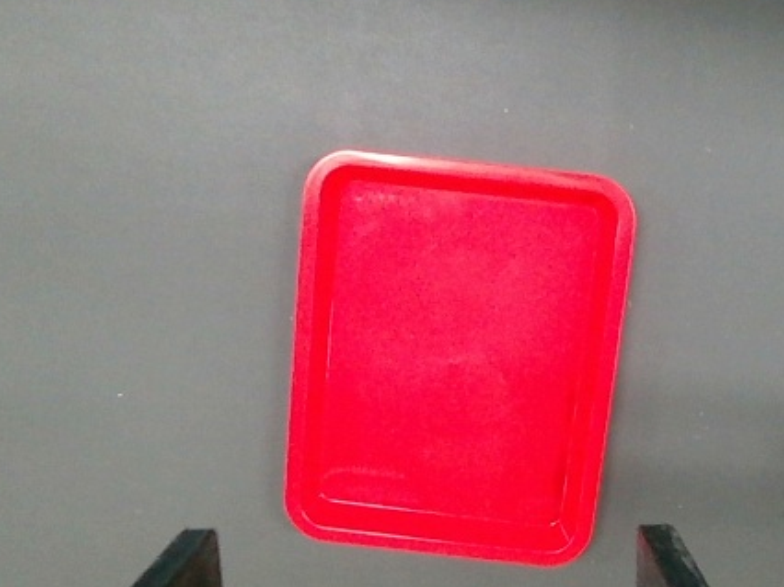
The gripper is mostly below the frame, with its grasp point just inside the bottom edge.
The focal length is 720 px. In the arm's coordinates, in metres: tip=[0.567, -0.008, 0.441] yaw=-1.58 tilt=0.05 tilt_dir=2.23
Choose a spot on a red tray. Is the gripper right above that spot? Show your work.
Red tray: at (461, 304)
Where the gripper would land: (486, 313)
Gap right in the image ≈ -0.021 m
Gap up in the image ≈ 0.009 m
Image right, in the arm's axes = (cos(yaw), sin(yaw)) = (cos(-1.58), sin(-1.58)) = (-0.009, -1.000)
Image up, in the arm's axes = (-sin(yaw), cos(yaw)) = (1.000, -0.009)
Move = gap right × image right + gap up × image up = -0.021 × (-0.009, -1.000) + 0.009 × (1.000, -0.009) = (0.009, 0.021) m
New position = tip + move = (0.567, -0.008) + (0.009, 0.021) = (0.576, 0.013) m
Length of the move = √(0.009² + 0.021²) = 0.023 m
Lined up (within 0.02 m)? 0.023 ≥ 0.02, so no
